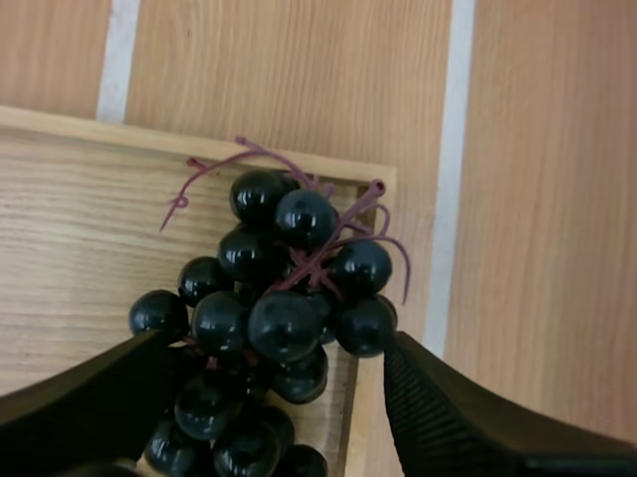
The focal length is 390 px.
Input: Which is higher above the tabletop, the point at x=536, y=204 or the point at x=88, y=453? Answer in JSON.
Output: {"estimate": "point at x=88, y=453"}
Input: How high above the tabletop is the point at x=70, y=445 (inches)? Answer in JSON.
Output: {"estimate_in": 4.2}
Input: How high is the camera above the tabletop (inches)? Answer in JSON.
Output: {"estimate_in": 7.2}
